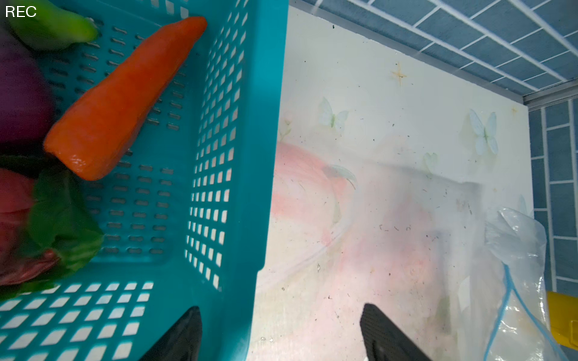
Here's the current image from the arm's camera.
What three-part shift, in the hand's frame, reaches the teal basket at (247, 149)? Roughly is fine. left 0.02 m / up 0.06 m / forward 0.04 m
